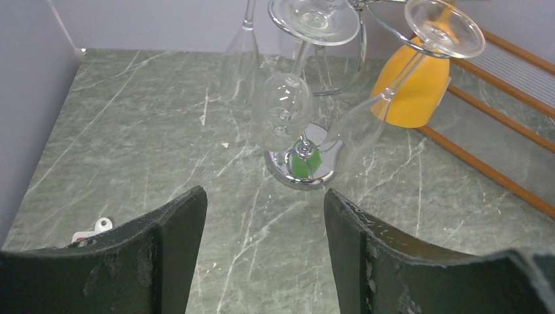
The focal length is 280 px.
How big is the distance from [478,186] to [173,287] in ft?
2.07

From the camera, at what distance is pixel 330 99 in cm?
63.8

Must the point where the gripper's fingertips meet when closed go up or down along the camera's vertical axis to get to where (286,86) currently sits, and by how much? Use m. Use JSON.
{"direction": "up", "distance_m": 0.092}

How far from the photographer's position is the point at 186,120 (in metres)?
0.57

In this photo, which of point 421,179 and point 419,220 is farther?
point 421,179

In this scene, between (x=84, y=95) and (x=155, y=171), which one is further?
(x=84, y=95)

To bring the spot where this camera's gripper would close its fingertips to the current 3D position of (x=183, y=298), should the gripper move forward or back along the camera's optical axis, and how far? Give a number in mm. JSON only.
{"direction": "back", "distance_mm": 36}

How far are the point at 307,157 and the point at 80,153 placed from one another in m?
0.41

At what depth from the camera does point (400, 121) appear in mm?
360

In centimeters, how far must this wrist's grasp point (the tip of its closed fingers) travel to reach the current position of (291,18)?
14.2

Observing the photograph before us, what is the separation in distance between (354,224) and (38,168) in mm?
583

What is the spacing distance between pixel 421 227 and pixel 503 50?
15.17 inches

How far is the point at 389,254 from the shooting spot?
0.217ft

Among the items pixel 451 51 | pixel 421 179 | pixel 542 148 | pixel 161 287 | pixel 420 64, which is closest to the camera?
pixel 161 287

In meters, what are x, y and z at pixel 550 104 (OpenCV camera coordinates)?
(0.461, -0.091, 0.472)

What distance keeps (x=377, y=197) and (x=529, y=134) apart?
41.2cm

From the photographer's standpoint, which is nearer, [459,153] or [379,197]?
[379,197]

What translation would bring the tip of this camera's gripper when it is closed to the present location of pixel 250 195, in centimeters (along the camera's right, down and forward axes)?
(-4.0, 4.6, 34.8)

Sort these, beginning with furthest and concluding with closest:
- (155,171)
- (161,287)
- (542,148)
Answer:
(542,148), (155,171), (161,287)

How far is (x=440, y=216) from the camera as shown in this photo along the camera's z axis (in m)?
0.51

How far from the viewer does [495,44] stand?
55.2cm

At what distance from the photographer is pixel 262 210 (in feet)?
1.59

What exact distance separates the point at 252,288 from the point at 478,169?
0.49m

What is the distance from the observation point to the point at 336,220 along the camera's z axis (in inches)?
4.72

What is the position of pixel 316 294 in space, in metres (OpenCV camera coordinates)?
(0.060, 0.205, 0.425)

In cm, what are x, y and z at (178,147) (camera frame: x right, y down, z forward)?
(-18.5, -2.1, 53.2)

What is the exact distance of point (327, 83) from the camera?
665mm
